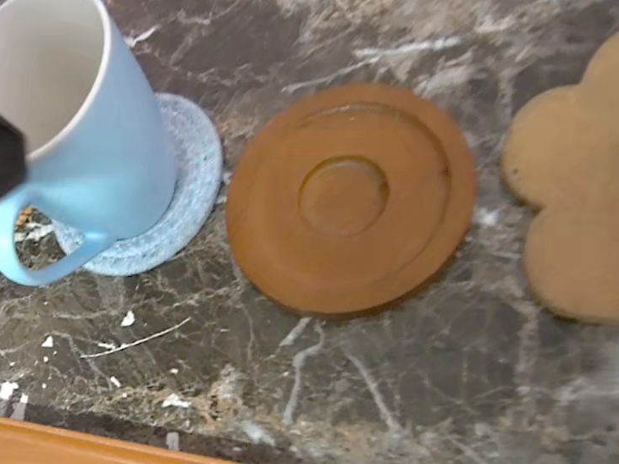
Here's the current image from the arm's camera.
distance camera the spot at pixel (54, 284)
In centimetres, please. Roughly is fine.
31 centimetres.
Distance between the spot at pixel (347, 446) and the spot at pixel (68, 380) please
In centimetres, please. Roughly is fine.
15 centimetres.
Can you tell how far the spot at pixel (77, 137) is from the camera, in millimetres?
214 millimetres.
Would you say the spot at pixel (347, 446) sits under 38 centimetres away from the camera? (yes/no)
Yes.
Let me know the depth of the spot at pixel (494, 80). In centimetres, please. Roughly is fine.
31 centimetres.
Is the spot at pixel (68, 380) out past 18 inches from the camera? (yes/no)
No.
